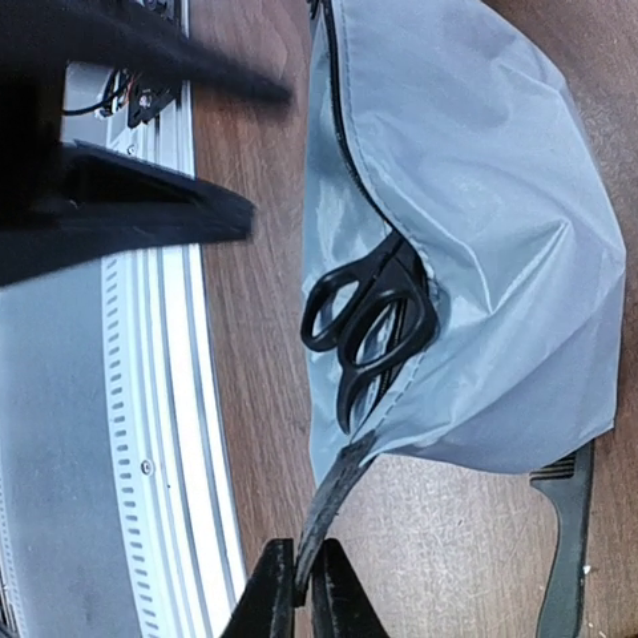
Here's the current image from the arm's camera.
<question>Which edge of the image, right or left, should be trimmed inward to remove the black comb at (x=564, y=481) while keeping the grey pouch at (x=396, y=125)?</question>
<answer>right</answer>
<question>Moving your eyes downward from the top of the picture, which do you hit first: the black comb at (x=564, y=481) or the scissors at (x=390, y=278)?</question>
<answer>the scissors</answer>
<question>Scanning this photo from bottom to top, which do you reach first, the grey pouch at (x=396, y=125) or the black comb at (x=564, y=481)?</question>
<answer>the black comb</answer>
<question>If the gripper drifted off the black comb at (x=564, y=481) and ended up over the scissors at (x=390, y=278), which way did it drift, left or right?</question>
<answer>left</answer>
